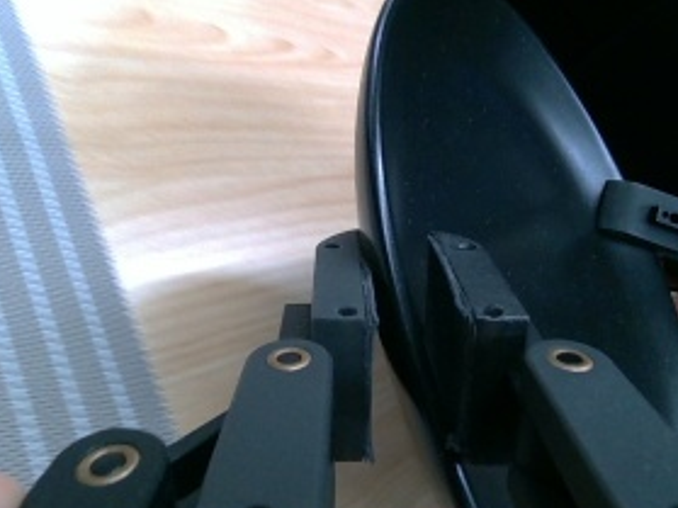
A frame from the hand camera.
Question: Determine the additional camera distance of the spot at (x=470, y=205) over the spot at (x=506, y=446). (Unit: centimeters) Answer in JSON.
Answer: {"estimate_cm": 11.2}

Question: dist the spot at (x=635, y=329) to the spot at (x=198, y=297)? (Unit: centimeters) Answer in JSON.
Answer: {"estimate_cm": 17.5}

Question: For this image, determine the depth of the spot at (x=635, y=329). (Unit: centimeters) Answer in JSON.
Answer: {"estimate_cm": 21.3}

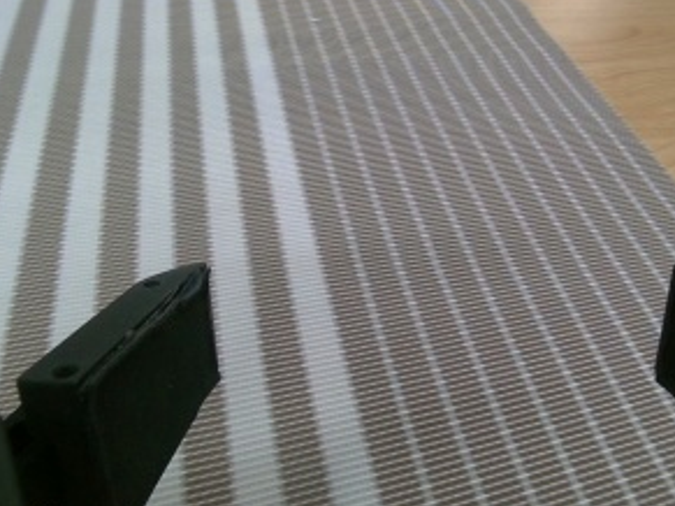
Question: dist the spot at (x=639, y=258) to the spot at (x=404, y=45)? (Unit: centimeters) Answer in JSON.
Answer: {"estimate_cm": 15.3}

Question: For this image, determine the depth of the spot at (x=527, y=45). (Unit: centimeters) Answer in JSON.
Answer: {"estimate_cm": 25.6}

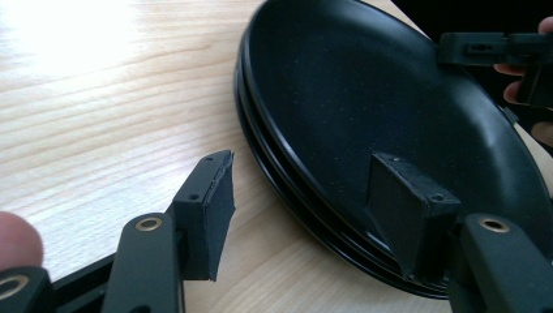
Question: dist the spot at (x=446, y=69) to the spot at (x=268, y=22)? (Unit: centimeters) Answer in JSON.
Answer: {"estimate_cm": 16.1}

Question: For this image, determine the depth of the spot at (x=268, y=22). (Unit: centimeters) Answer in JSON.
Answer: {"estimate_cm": 17.6}

